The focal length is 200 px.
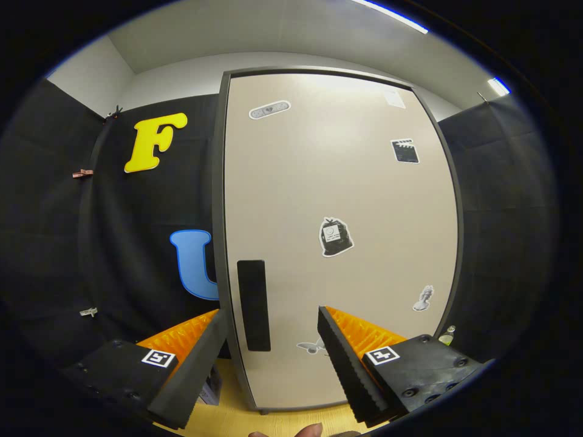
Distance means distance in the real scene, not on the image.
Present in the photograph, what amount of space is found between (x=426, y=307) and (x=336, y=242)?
0.209 meters

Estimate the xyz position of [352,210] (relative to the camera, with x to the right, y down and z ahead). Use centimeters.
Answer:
(7.5, -1.2, 23.8)

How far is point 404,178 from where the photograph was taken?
244 millimetres

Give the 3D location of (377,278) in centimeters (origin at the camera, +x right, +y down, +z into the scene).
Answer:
(11.4, 8.9, 23.3)

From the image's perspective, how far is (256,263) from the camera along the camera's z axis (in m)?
0.225

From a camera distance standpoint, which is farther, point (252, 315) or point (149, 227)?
point (149, 227)

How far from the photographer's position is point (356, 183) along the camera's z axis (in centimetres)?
24.1

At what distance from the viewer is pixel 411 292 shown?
23.4 cm

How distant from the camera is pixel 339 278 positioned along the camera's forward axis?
0.231 m

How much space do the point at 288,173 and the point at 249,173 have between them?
0.048m

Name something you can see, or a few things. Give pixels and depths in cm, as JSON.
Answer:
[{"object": "dark vertical handle", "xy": [253, 305], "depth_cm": 21.9}]

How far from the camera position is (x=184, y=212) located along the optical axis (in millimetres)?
654

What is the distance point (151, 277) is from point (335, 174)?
769 millimetres

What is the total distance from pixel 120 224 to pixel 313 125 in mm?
822

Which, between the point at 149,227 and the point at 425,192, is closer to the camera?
the point at 425,192

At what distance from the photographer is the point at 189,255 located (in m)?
0.612

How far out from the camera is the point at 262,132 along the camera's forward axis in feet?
0.791
